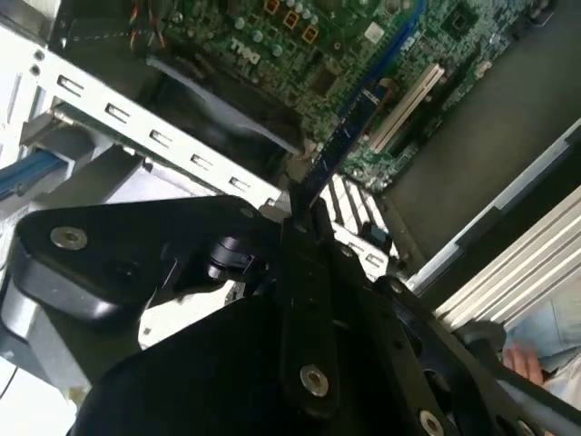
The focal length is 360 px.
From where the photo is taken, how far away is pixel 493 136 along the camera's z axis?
26.7 centimetres

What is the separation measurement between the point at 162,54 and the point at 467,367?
0.187m

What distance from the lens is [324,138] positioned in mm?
337

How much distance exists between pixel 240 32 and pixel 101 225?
262 mm

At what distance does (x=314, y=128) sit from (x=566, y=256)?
34.6 cm

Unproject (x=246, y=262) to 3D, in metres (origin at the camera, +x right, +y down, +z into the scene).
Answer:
(-0.013, 0.013, 0.109)

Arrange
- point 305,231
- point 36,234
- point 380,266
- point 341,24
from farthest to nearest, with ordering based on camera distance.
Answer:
point 341,24 → point 380,266 → point 305,231 → point 36,234

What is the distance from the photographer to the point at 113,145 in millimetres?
335

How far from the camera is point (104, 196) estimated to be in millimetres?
276

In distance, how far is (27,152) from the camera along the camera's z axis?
30.1 centimetres

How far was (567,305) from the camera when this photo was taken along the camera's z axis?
0.775 metres

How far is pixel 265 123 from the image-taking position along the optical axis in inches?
7.78

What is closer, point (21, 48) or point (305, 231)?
point (305, 231)

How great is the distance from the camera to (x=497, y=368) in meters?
0.447

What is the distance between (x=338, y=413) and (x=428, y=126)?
0.317 metres

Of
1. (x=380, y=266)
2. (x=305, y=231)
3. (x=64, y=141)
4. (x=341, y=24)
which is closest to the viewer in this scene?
(x=305, y=231)

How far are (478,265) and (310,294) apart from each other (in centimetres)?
17.1

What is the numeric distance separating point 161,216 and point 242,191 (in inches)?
3.88

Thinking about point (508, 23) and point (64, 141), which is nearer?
point (508, 23)

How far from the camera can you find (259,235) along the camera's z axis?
0.108m

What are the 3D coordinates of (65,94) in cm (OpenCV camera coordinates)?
(-10.2, -5.6, 16.2)

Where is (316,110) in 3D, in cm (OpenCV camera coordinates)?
(2.4, -9.7, 32.5)

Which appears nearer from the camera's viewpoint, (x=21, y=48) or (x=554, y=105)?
(x=21, y=48)
